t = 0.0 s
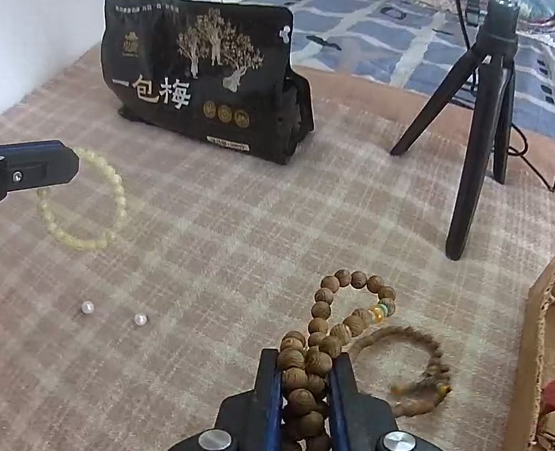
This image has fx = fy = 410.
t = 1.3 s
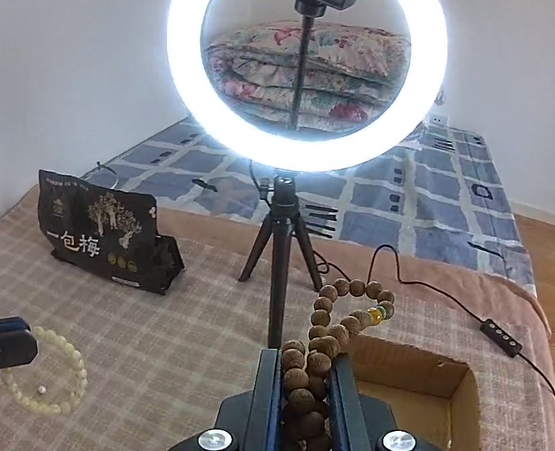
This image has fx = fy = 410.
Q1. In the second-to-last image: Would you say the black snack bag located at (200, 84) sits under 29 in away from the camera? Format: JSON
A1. {"answer": true}

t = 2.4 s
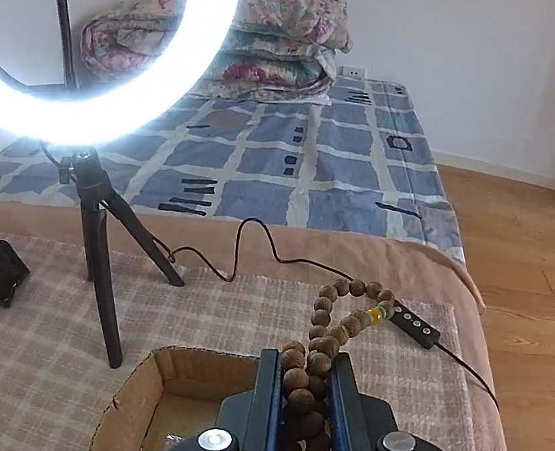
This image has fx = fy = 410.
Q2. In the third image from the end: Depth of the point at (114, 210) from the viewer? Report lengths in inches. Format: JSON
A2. {"answer_in": 13.2}

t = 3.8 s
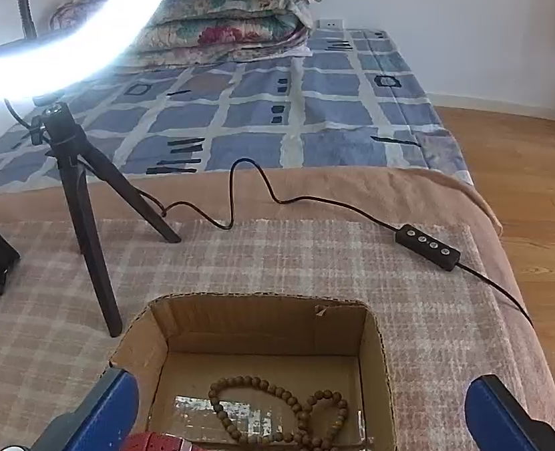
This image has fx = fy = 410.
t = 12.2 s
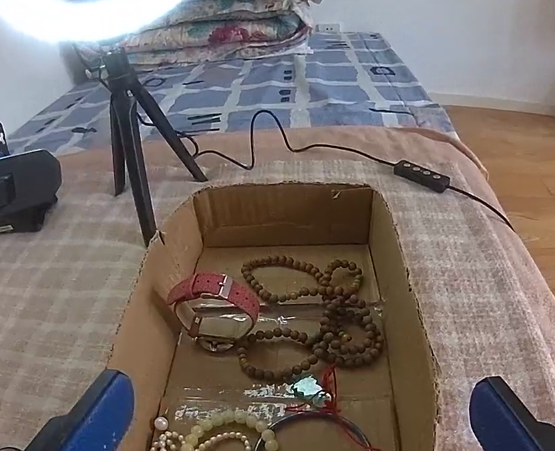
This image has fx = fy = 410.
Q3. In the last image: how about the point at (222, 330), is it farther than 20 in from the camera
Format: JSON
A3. {"answer": false}

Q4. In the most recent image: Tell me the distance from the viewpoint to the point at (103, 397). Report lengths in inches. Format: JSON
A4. {"answer_in": 3.6}

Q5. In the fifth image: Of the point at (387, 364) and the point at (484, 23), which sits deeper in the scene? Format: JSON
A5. {"answer": "point at (484, 23)"}

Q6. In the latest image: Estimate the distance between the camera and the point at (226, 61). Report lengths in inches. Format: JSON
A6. {"answer_in": 43.1}

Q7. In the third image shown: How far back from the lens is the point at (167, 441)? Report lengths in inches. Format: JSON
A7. {"answer_in": 11.6}

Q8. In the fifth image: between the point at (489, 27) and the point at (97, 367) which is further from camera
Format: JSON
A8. {"answer": "point at (489, 27)"}

